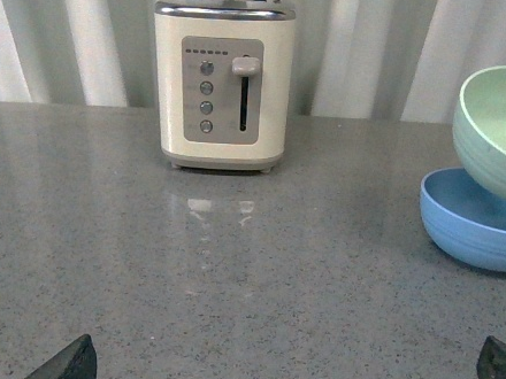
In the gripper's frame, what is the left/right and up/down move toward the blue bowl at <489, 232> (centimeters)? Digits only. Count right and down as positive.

[+18.3, +9.0]

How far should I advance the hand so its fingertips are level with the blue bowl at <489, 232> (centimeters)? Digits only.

23.4

